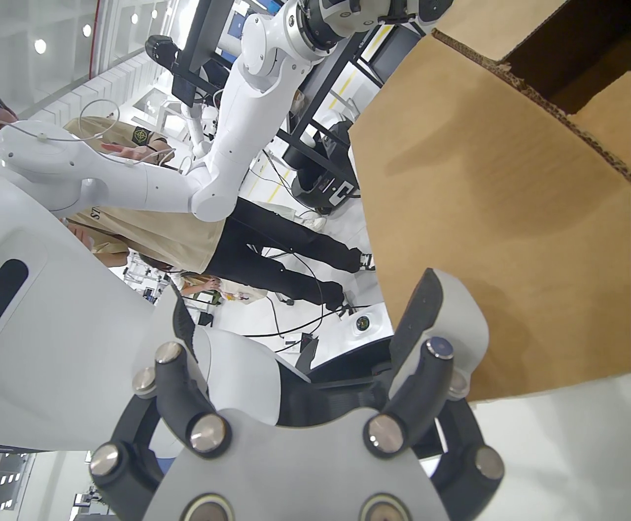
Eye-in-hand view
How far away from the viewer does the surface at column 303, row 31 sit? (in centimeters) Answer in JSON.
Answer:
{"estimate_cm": 27.1}
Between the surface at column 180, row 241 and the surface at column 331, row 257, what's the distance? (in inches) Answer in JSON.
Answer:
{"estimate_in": 26.2}
